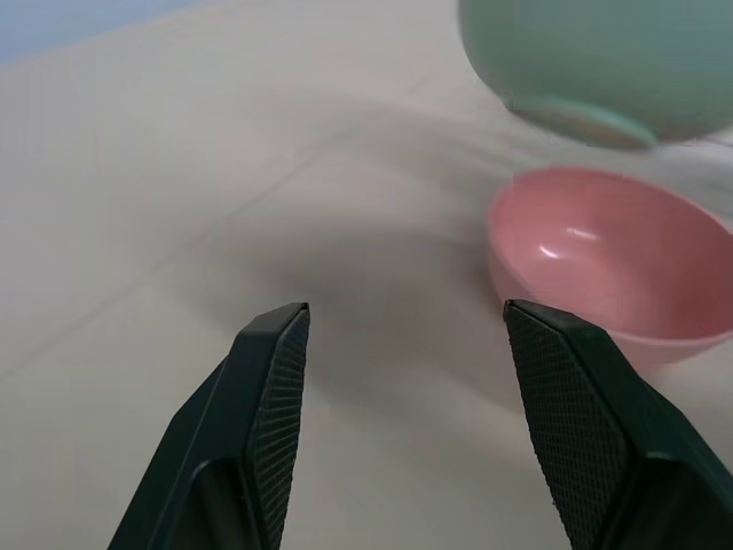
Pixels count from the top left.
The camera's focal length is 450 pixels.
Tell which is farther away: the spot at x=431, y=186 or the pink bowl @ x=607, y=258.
The spot at x=431, y=186

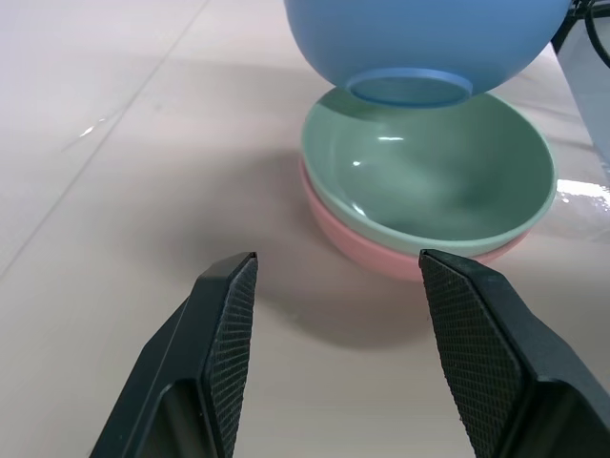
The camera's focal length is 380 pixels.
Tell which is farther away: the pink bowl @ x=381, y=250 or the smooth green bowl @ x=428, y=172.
The smooth green bowl

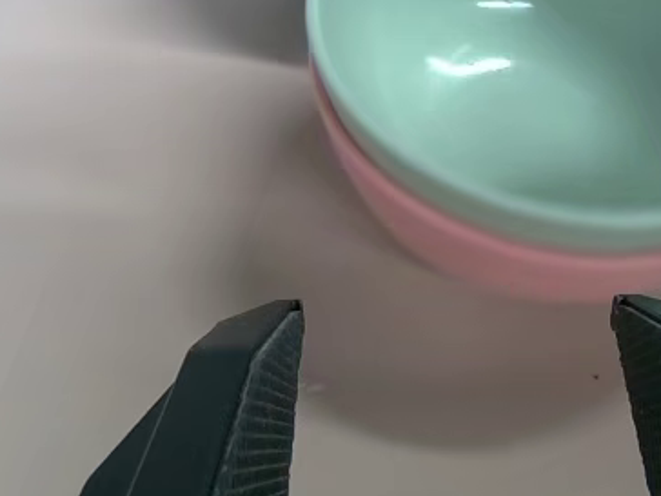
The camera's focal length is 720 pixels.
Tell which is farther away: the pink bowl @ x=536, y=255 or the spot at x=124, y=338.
The spot at x=124, y=338

